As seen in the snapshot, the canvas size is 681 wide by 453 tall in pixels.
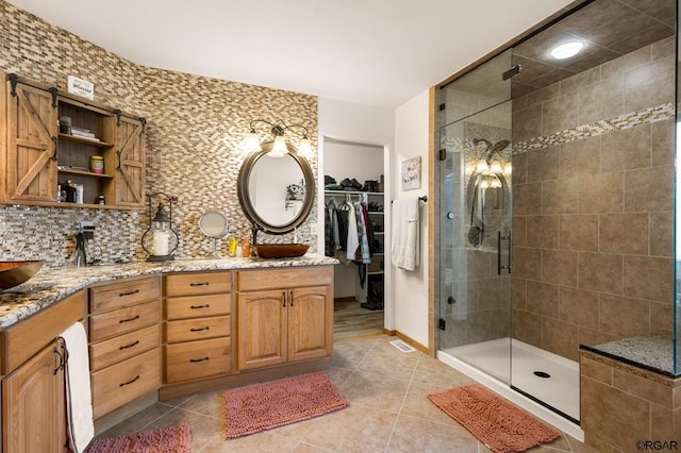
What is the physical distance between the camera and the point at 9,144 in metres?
1.80

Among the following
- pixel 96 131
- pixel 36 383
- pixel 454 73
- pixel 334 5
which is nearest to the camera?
pixel 36 383

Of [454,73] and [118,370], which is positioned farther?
[454,73]

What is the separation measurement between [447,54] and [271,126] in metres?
1.62

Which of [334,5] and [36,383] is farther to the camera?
[334,5]

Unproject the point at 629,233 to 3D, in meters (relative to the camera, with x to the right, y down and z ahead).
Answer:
(2.11, 0.05, 2.42)

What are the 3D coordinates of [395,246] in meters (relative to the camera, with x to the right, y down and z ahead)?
(0.57, 0.20, 3.44)

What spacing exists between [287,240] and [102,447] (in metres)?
1.90

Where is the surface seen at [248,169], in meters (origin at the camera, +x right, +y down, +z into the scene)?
(-0.82, -0.51, 2.96)

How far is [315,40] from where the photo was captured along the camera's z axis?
7.44 feet

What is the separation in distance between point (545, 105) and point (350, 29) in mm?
2003

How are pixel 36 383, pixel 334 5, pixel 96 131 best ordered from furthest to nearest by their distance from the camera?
pixel 96 131 > pixel 334 5 > pixel 36 383

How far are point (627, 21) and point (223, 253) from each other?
3.28 m

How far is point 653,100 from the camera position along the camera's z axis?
7.46 feet

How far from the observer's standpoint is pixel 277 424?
199 cm

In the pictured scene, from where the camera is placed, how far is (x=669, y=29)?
208 centimetres

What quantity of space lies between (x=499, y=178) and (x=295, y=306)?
1957 millimetres

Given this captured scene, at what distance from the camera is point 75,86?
7.27 ft

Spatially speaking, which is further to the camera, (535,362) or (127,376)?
(535,362)

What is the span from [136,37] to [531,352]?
4092 mm

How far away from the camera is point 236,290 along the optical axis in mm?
2453

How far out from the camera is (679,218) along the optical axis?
150 centimetres

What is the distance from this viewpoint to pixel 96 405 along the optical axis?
6.08 feet
